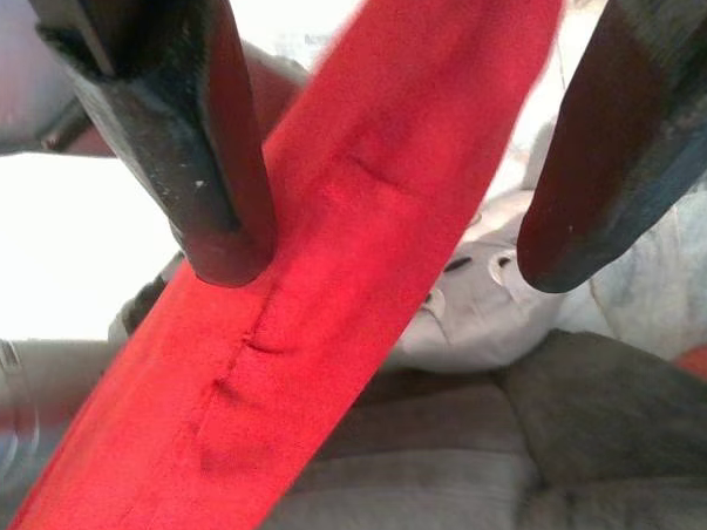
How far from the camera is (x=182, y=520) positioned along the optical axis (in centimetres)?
11.1

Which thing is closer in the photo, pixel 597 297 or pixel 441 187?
pixel 441 187

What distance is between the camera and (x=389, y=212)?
0.110m

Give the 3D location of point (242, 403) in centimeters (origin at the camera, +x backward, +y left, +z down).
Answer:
(-10.9, 2.5, 3.2)

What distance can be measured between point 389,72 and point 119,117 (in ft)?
0.212

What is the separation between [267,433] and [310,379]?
16mm

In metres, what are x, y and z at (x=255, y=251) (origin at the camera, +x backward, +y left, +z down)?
(-0.087, 0.018, -0.002)

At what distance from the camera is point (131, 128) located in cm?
5.9

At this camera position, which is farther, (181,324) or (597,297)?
(597,297)

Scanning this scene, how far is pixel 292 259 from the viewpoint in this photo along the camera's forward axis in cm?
10.3

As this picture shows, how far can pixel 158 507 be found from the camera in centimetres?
11.0

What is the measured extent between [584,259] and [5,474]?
31.9 cm

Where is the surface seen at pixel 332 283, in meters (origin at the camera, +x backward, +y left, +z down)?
(-0.107, 0.005, 0.004)

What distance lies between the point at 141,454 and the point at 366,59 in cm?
10.2

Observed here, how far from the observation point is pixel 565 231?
0.272 ft

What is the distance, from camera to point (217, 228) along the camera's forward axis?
75 mm

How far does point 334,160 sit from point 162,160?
4.8 cm

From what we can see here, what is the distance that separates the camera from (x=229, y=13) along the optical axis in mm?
63

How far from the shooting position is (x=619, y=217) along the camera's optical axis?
0.071 meters

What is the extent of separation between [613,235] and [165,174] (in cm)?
6.8
